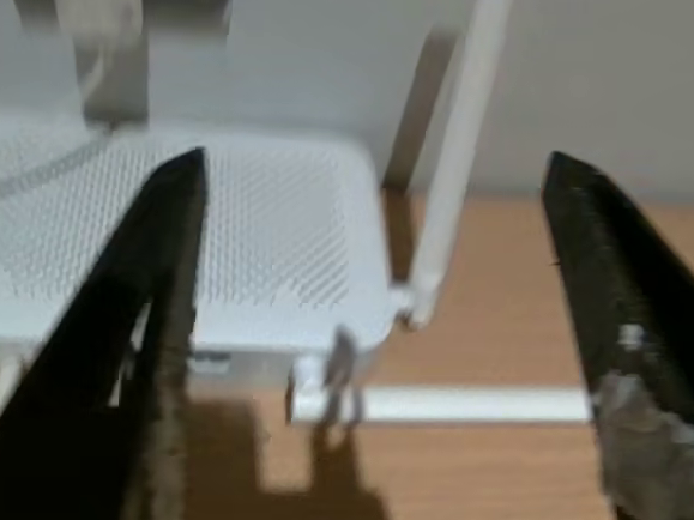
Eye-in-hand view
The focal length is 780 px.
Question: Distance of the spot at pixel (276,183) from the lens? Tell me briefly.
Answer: About 0.380m.

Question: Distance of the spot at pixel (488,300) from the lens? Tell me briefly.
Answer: About 0.419m.

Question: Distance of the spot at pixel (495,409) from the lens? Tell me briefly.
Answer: About 0.361m.

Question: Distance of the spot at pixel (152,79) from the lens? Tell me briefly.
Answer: About 0.380m.

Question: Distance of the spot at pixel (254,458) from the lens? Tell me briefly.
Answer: About 0.335m.

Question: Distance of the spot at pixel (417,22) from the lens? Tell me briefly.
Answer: About 0.385m.

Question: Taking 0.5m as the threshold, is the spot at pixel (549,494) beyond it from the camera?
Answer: no

